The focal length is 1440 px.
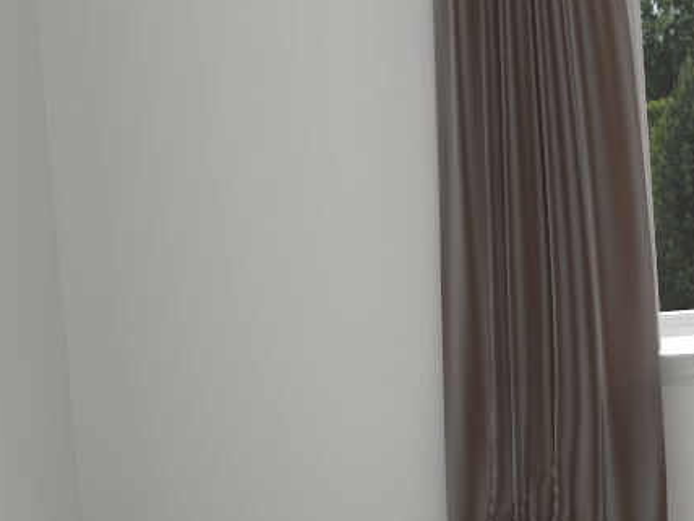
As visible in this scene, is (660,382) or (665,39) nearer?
(660,382)

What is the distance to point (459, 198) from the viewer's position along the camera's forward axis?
3586mm

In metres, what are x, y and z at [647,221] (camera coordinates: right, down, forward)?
(0.75, -0.10, 3.60)

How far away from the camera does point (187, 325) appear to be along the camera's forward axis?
3694 mm

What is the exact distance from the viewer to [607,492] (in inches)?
142

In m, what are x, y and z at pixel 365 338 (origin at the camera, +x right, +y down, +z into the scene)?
(0.05, 0.20, 3.71)

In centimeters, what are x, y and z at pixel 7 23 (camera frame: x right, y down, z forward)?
(-77, -54, 326)

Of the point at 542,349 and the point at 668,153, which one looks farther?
the point at 668,153

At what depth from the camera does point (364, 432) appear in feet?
12.2

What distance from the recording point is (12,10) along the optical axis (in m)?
3.33

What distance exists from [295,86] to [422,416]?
91 centimetres

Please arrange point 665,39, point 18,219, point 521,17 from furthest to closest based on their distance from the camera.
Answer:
point 665,39 → point 521,17 → point 18,219

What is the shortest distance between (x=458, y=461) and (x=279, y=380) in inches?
19.7

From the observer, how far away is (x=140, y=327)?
3.69 m

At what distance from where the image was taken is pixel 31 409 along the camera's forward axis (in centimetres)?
319

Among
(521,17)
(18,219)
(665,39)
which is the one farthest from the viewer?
(665,39)

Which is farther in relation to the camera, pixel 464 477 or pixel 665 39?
pixel 665 39

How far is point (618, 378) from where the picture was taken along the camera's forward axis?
3568 millimetres

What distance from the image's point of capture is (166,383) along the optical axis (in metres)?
3.70

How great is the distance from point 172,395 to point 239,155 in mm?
641

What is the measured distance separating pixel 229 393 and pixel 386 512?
1.68 feet

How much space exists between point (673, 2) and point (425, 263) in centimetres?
108

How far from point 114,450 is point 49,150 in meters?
0.79
